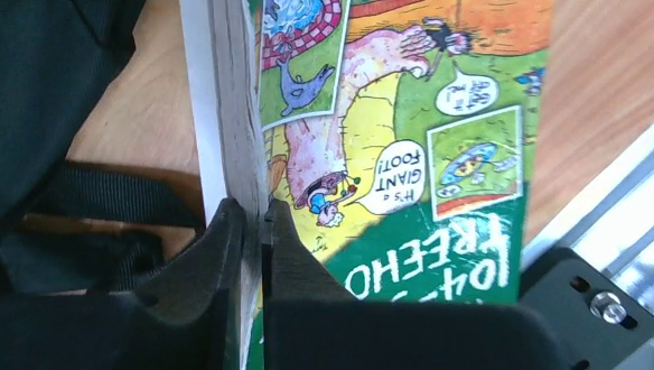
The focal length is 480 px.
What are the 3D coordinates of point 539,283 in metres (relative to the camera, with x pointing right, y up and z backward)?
(0.099, -0.046, -0.242)

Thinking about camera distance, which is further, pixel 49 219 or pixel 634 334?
pixel 634 334

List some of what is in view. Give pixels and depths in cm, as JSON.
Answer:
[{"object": "green paperback book", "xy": [401, 108], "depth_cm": 18.2}]

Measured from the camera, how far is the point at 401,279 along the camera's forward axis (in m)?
0.197

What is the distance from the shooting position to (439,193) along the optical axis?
0.196 metres

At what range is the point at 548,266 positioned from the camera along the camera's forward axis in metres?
0.240

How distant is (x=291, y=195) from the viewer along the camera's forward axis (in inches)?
6.66

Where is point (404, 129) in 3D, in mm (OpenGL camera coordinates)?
(29, 21, -184)

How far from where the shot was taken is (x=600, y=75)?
209 millimetres

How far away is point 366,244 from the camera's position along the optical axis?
0.616ft

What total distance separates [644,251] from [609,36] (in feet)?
0.353

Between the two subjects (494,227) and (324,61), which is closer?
(324,61)

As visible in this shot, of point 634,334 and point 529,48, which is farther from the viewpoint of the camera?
point 634,334

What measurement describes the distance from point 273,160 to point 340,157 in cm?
2.7

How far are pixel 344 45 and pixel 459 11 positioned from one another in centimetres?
4.7

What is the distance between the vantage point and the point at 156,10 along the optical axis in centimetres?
17.5

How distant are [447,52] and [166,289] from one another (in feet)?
0.468

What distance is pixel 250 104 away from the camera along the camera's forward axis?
0.133 metres
